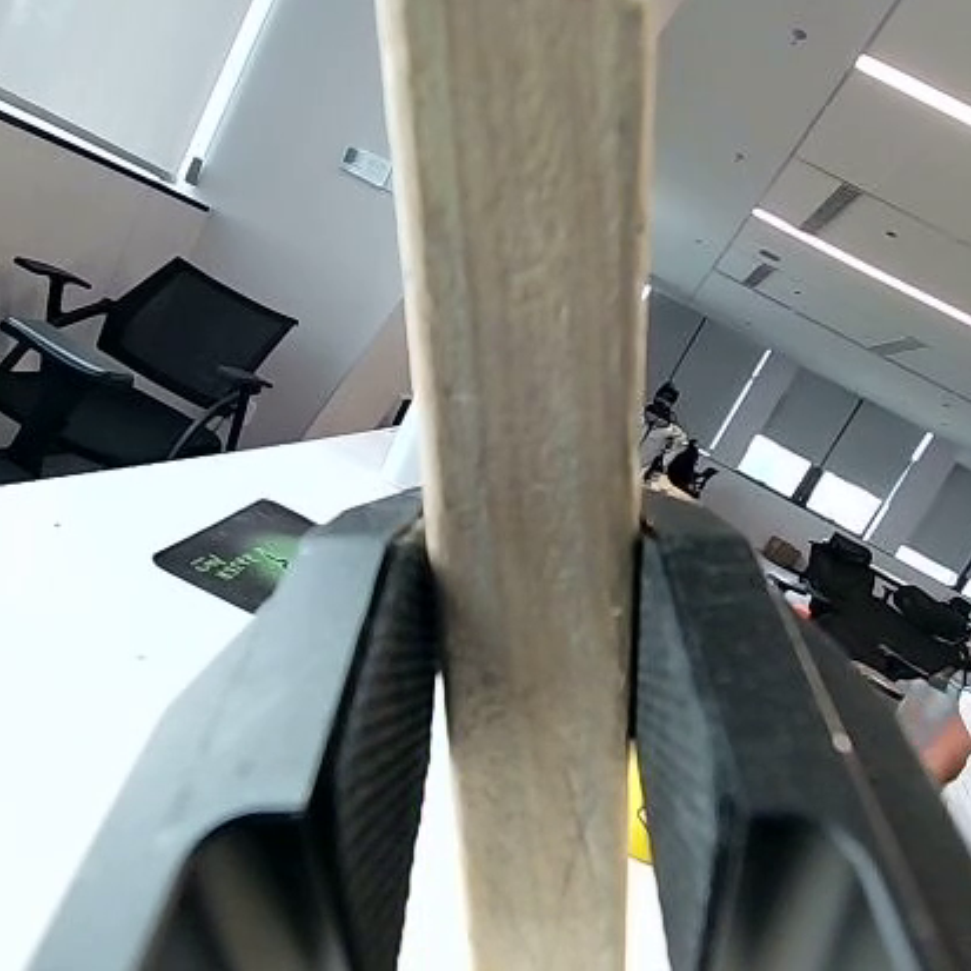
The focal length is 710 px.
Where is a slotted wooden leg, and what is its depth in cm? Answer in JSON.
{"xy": [518, 67], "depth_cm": 6.5}
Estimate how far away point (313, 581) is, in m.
0.073
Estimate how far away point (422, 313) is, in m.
0.071
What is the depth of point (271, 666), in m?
0.062
